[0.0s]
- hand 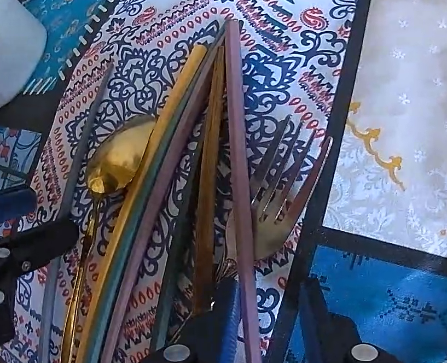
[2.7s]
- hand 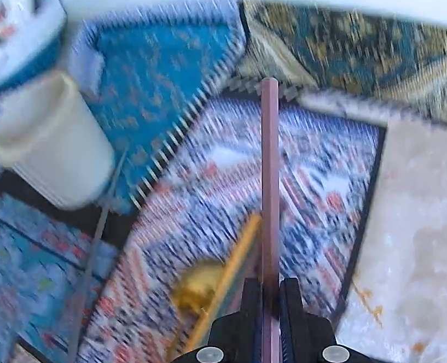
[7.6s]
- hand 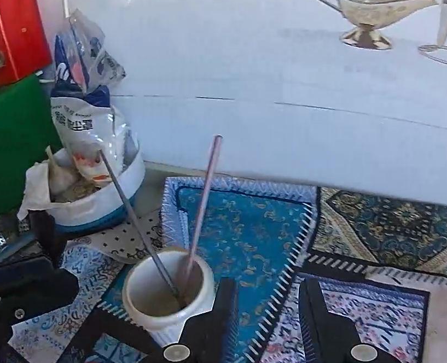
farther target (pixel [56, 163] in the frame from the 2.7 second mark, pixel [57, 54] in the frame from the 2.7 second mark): Pixel [57, 54] in the frame from the 2.7 second mark
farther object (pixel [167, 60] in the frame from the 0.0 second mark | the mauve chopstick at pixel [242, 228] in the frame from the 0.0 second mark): Pixel [167, 60] in the frame from the 0.0 second mark
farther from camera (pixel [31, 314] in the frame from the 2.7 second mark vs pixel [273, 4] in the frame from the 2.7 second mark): Pixel [273, 4] in the frame from the 2.7 second mark
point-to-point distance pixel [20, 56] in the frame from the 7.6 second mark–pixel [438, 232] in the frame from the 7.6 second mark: 685 mm
